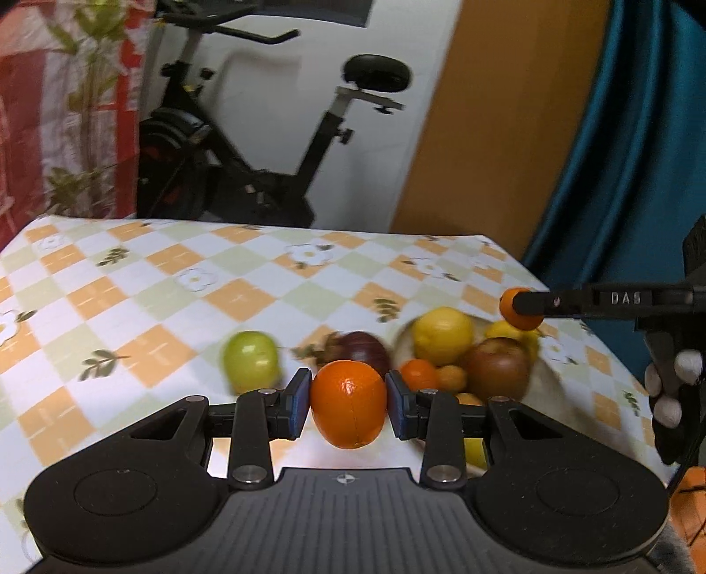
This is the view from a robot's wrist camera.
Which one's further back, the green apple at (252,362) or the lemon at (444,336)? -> The lemon.
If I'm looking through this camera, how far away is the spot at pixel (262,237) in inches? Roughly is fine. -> 17 in.
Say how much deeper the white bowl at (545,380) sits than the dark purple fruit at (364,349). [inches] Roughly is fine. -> 3 in.
